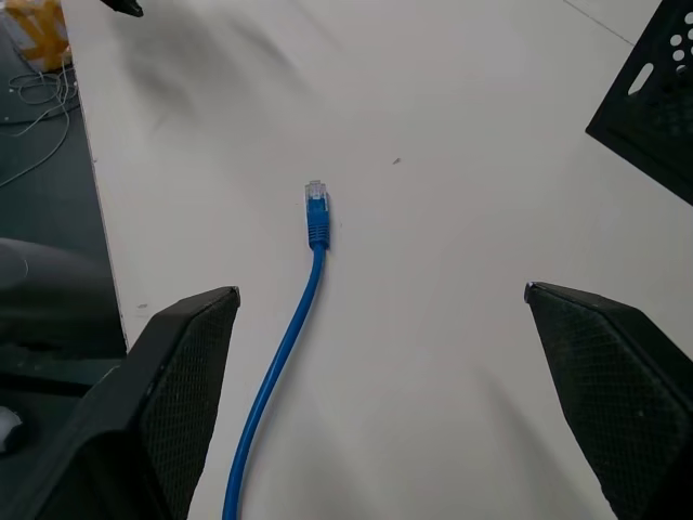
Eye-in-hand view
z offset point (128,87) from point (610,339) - 22.7 centimeters
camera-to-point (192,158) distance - 26.1 centimeters
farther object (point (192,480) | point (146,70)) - point (146,70)
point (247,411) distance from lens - 17.3 centimeters
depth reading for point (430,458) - 16.1 centimeters
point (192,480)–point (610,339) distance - 7.5 centimeters
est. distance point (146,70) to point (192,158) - 10.2 centimeters
